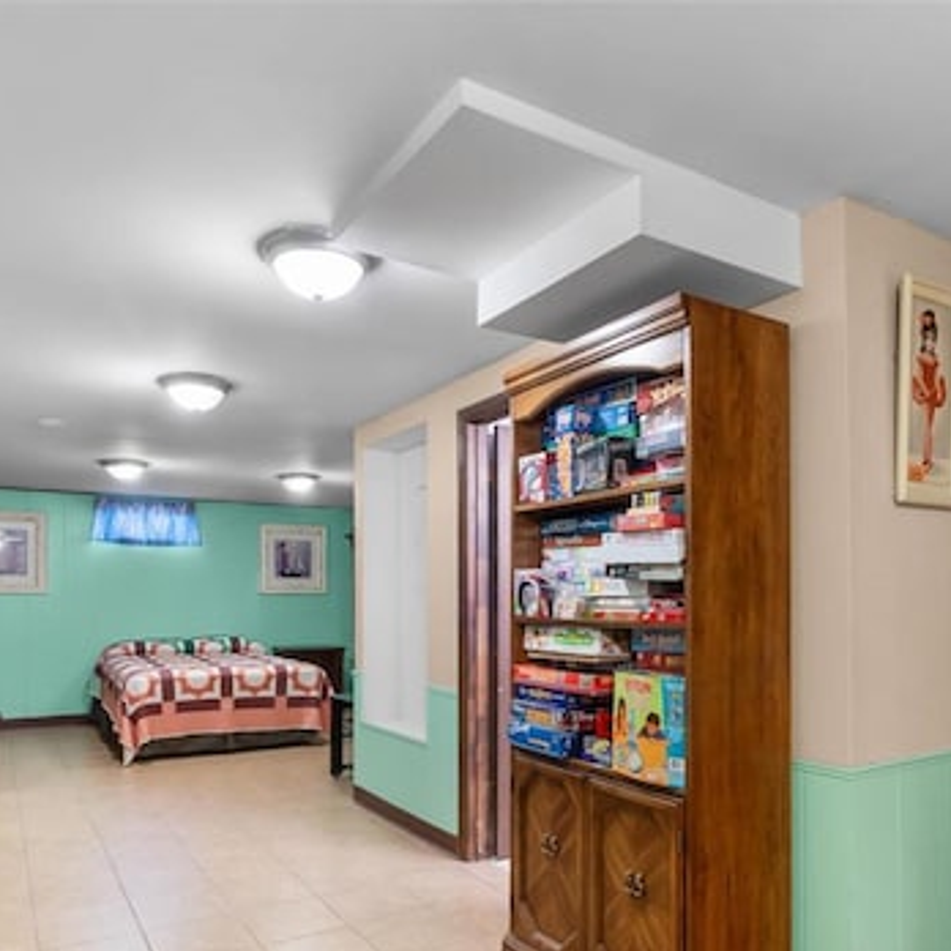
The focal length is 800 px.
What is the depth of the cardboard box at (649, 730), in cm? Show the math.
Opposite edges: (652, 671), (648, 783)
Actual size: about 32.7 cm
Size in pixels = sqrt((652 - 648)^2 + (783 - 671)^2) = 112 px
Depth = focal length * actual size / size in pixels = 800 * 32.7 / 112 = 233.6 cm
